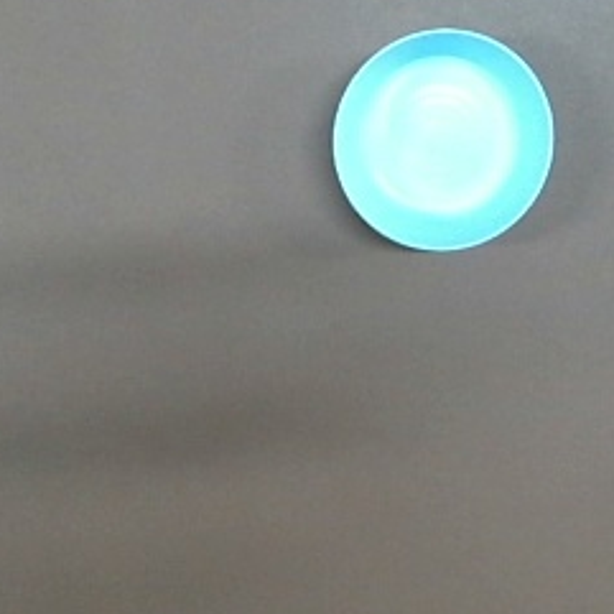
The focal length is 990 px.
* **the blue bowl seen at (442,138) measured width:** 4.8 inches
